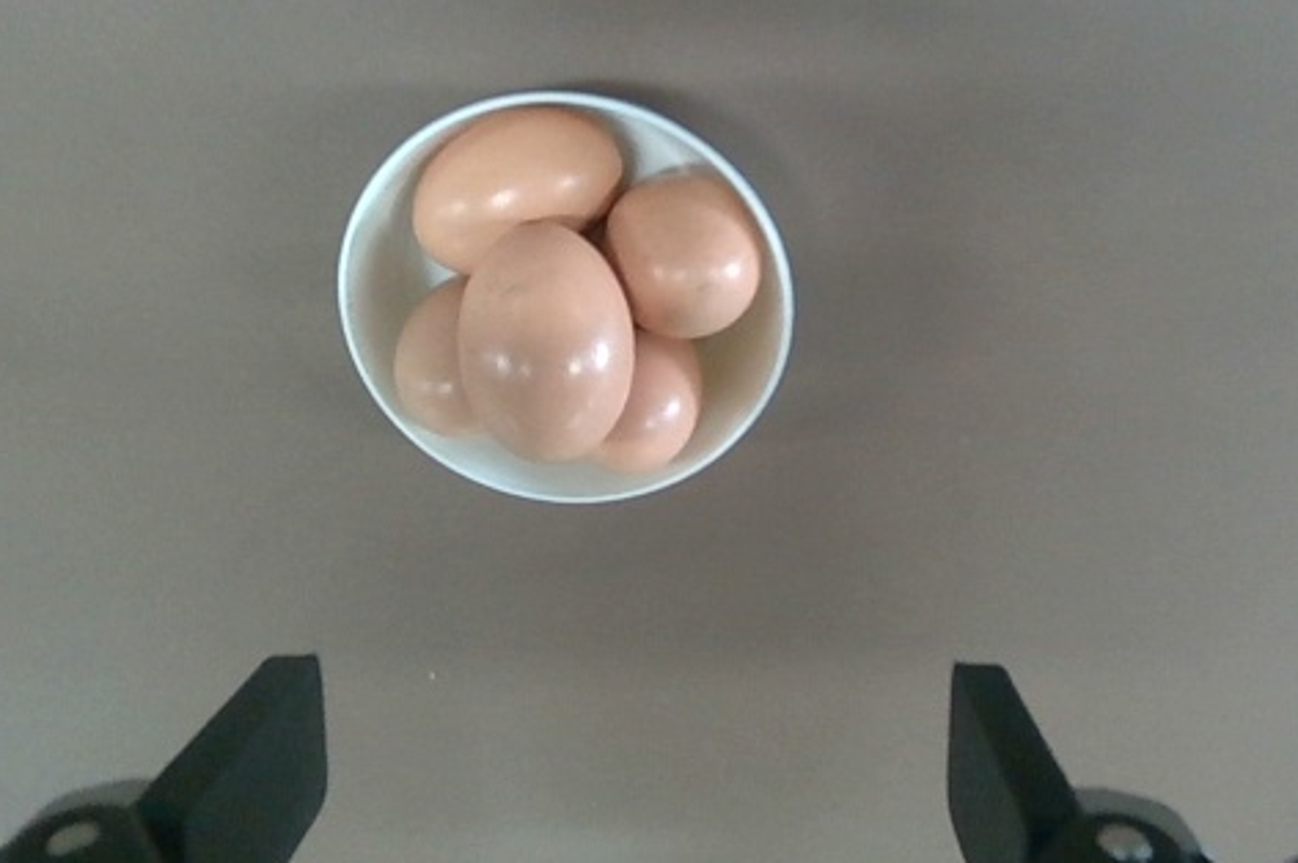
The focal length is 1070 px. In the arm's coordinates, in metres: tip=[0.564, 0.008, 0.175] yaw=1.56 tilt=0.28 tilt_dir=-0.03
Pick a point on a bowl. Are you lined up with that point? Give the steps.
Bowl: pixel (768, 361)
Going straight down, the gripper lands at: (674, 339)
Error right in the image ≈ 0.026 m
Error up in the image ≈ -0.010 m
Image right, in the arm's axes = (cos(yaw), sin(yaw)) = (cos(1.56), sin(1.56)) = (0.011, 1.000)
Image up, in the arm's axes = (-sin(yaw), cos(yaw)) = (-1.000, 0.011)
Move = error right × image right + error up × image up = 0.026 × (0.011, 1.000) + (-0.010) × (-1.000, 0.011) = (0.010, 0.026) m
New position = tip + move = (0.564, 0.008) + (0.010, 0.026) = (0.574, 0.034) m
Length of the move = √(0.010² + 0.026²) = 0.028 m
Lined up (within 0.02 m)? 0.028 ≥ 0.02, so no
